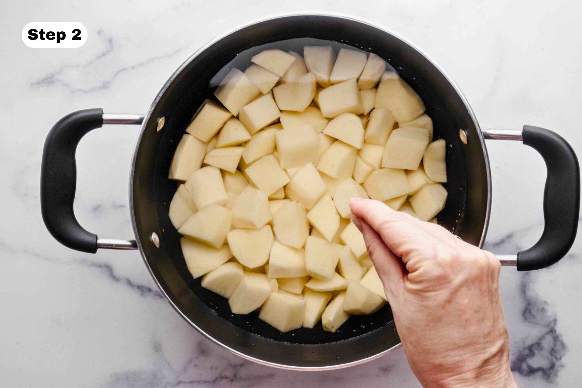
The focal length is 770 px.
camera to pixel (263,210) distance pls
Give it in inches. I'd estimate 24.3 in.
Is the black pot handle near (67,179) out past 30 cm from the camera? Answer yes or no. Yes.
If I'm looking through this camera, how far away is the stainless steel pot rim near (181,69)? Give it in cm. 56.1 cm from the camera.
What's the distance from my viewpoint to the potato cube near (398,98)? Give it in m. The depth is 0.627 m.
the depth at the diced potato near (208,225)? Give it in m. About 0.617 m.
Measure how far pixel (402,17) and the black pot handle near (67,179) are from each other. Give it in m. Close to 0.302 m.
